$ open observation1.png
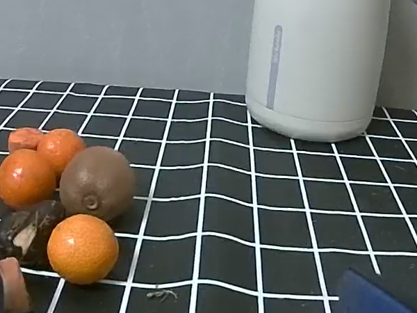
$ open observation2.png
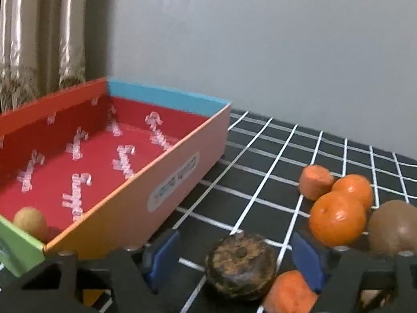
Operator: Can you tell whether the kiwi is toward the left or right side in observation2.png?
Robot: right
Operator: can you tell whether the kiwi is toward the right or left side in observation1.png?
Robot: left
